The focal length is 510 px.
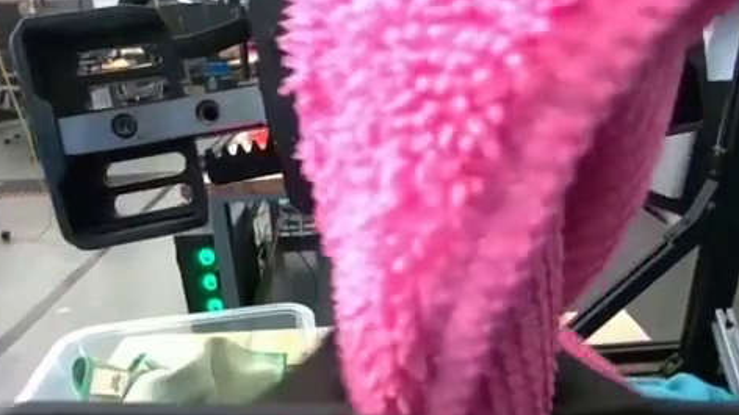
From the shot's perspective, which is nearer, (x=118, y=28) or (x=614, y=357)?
(x=118, y=28)

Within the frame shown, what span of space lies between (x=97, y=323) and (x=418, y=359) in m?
2.87

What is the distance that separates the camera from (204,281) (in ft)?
6.92

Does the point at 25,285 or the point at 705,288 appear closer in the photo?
the point at 705,288

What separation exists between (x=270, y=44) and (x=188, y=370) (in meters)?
0.36

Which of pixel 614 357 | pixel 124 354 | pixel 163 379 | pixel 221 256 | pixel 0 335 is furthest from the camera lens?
pixel 0 335

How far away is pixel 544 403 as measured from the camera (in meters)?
0.06

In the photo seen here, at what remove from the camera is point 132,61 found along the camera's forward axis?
135mm

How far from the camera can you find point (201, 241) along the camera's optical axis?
2062mm

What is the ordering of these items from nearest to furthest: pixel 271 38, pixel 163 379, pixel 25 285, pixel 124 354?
pixel 271 38 → pixel 163 379 → pixel 124 354 → pixel 25 285

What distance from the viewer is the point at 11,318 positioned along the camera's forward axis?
8.533 ft

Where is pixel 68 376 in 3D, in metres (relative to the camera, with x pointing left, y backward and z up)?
(0.291, -0.489, -0.163)

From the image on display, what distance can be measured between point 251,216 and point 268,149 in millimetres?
2154

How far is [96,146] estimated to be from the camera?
0.13 metres

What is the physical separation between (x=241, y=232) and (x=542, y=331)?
6.683ft

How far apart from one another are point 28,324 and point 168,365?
2629mm

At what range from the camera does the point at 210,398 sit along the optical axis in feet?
1.36

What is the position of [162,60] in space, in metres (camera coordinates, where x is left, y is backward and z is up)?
(0.056, -0.137, 0.039)

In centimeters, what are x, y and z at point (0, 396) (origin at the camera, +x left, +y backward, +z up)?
(148.6, -204.1, -76.5)

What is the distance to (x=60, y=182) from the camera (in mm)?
127

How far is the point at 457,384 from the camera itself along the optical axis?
0.06 metres

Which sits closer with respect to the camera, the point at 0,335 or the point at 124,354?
the point at 124,354

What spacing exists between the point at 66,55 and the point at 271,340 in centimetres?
43.1
